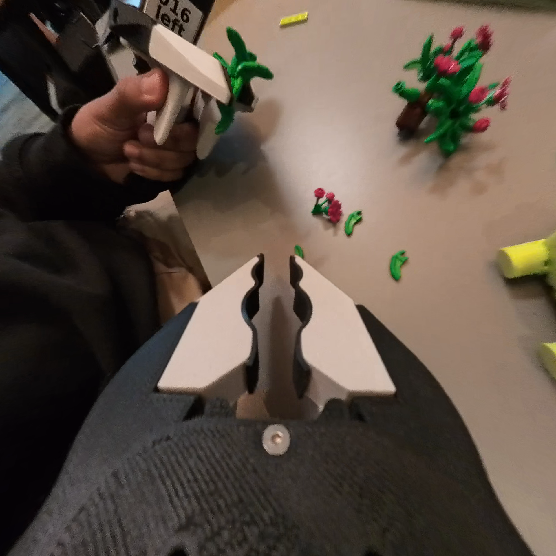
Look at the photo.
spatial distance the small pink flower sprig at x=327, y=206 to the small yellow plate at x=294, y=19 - 24 cm.
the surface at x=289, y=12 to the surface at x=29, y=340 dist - 40 cm.
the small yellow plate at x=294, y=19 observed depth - 25 cm.
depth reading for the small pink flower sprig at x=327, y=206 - 17 cm.
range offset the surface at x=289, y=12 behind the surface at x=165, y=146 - 7 cm.
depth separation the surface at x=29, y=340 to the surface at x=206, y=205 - 7 cm.
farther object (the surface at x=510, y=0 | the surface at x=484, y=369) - The surface at x=510, y=0.
